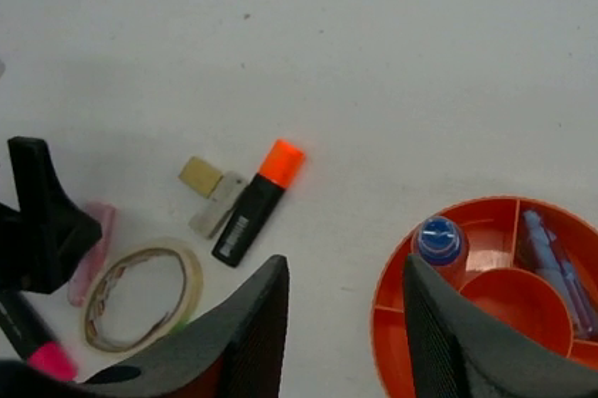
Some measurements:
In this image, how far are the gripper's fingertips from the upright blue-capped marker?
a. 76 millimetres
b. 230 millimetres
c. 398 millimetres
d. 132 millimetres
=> d
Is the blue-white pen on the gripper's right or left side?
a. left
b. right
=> b
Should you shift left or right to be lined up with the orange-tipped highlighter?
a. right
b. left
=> b
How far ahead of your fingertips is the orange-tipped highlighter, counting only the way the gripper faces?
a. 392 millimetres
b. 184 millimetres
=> b
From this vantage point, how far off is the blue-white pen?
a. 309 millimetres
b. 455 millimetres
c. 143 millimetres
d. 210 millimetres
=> a
